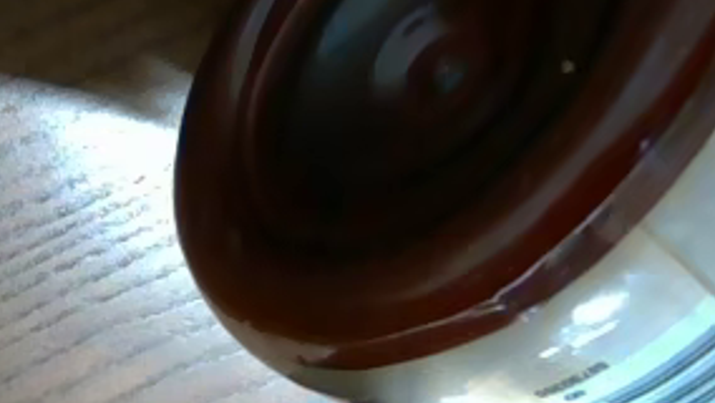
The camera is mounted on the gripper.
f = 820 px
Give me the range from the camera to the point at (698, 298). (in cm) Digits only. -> 6.3
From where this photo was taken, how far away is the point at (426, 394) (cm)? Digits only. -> 7.1
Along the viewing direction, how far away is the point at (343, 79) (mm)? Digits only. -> 83
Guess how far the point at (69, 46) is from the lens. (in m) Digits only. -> 0.102
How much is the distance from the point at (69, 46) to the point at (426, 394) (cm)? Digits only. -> 6.4
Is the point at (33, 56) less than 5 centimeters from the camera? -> No
